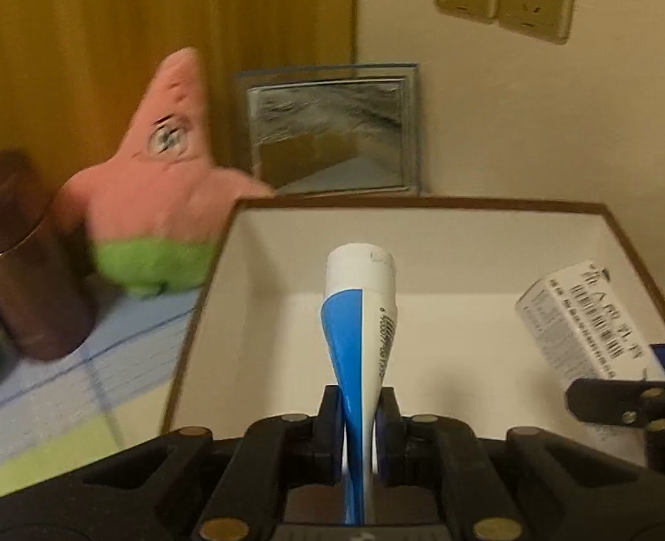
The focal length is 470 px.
- pink starfish plush position in the image: column 156, row 187
- carton in view: Y
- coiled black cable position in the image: not visible
- checked cloth pixel: column 31, row 418
- brown canister pixel: column 19, row 262
